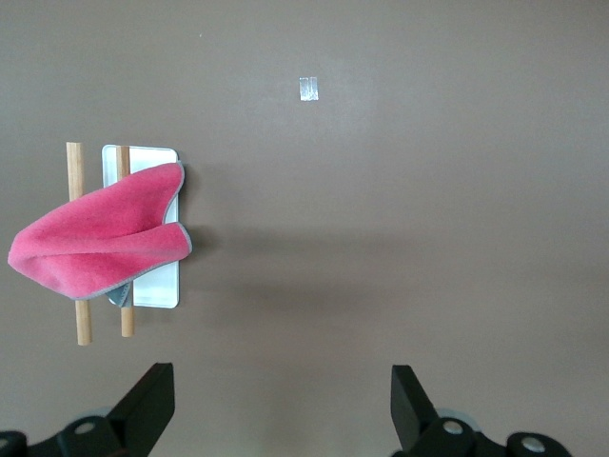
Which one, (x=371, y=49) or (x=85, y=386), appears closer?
(x=371, y=49)

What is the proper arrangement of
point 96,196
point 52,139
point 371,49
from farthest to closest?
point 52,139
point 371,49
point 96,196

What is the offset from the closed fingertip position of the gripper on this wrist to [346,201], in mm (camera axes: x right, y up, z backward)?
(67, 107, -368)

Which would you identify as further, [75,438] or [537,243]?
[537,243]

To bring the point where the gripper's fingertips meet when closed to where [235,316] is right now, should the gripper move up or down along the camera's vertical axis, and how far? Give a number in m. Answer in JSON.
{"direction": "down", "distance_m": 0.068}

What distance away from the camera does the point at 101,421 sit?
0.107 metres

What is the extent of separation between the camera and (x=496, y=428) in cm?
60.3

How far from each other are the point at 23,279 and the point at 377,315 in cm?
55.0

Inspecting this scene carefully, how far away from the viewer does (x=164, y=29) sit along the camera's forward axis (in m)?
0.491

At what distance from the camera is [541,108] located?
50.3cm

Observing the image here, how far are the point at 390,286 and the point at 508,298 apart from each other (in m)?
0.182

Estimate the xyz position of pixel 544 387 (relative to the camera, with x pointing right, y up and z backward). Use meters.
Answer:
(0.381, -0.248, -0.586)

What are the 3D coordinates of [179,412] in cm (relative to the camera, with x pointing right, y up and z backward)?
(-21.3, -29.9, -60.8)

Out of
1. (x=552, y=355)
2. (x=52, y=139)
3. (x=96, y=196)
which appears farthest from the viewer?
(x=552, y=355)

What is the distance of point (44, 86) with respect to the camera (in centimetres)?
50.9

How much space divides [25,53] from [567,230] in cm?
80.5

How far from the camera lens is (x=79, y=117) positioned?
0.516 metres

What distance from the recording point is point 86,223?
1.314ft

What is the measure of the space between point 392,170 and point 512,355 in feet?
1.151

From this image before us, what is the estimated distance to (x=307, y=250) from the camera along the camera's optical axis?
1.799 ft

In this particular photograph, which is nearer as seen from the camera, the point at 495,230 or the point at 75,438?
the point at 75,438

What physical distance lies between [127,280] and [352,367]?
0.358m

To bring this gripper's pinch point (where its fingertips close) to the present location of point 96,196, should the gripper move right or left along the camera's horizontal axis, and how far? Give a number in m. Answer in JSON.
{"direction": "left", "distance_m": 0.224}

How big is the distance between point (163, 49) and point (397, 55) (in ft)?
1.039

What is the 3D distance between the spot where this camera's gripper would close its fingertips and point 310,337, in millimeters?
424

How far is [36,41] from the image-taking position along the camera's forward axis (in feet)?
1.631

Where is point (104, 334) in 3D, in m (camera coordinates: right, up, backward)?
(-0.323, -0.162, -0.582)
